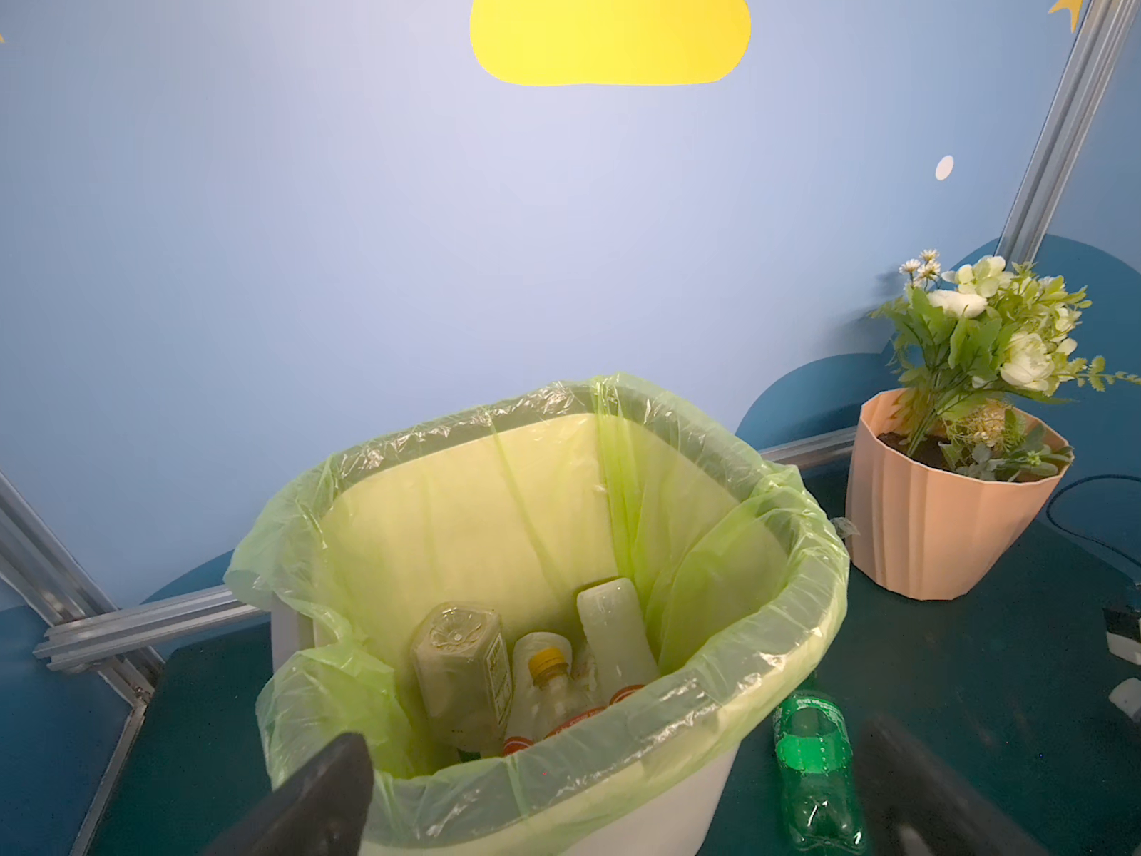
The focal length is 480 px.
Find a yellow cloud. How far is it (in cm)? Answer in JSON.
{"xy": [540, 43], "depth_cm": 37.5}
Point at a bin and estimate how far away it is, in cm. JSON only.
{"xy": [540, 494], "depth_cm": 37.7}
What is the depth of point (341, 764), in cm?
8.3
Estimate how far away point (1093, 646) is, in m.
0.530
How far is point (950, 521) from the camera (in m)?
0.475
